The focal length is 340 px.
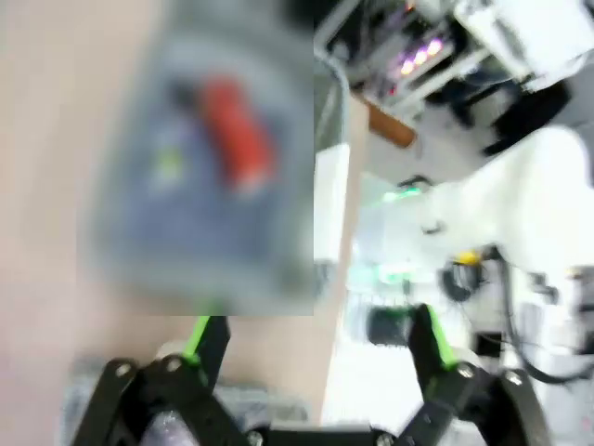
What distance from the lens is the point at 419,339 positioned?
0.420 ft

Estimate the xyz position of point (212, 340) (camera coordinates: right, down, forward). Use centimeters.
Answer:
(-3.0, 4.3, 12.3)

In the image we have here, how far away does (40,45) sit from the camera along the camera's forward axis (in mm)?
218

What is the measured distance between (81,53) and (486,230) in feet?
1.662

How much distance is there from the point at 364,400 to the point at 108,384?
0.531 m

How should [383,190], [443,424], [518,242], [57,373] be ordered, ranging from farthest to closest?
1. [383,190]
2. [518,242]
3. [57,373]
4. [443,424]

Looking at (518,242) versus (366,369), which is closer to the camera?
(518,242)

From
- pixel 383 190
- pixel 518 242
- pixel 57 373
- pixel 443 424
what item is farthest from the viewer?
pixel 383 190

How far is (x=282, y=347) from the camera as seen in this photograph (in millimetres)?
320

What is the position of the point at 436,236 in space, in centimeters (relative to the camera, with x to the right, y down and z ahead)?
(21.0, 0.9, 45.1)

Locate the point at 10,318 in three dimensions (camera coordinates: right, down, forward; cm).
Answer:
(-22.5, 7.1, 19.8)

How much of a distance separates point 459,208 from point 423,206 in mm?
54

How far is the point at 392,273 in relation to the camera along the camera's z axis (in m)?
0.515

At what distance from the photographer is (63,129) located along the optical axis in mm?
232

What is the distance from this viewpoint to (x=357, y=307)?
1.743ft

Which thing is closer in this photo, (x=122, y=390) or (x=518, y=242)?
(x=122, y=390)

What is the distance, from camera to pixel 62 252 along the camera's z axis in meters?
0.226

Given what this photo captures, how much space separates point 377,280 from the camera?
20.45 inches

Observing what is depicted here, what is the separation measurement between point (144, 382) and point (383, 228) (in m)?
0.439

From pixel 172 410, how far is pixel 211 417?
22 mm

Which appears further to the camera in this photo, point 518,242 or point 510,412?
point 518,242

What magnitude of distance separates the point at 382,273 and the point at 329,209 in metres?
0.285

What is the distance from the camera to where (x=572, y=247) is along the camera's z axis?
282mm
